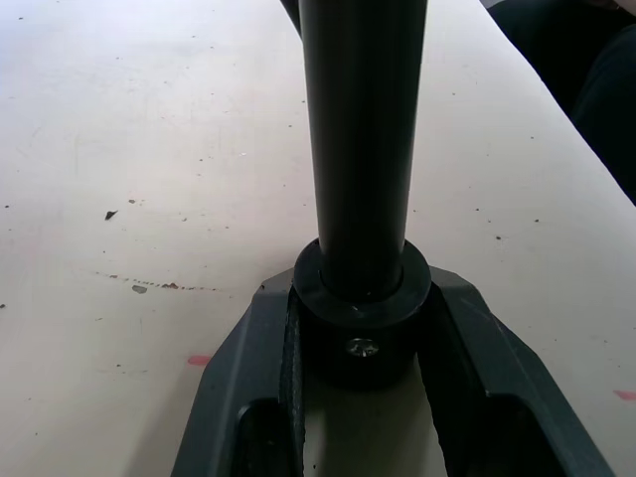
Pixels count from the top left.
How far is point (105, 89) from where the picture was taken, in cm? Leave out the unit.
18.2
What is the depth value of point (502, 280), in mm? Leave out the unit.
109
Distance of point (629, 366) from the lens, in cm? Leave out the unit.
9.2
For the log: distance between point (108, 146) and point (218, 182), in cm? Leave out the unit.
5.3
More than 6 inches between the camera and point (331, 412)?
No
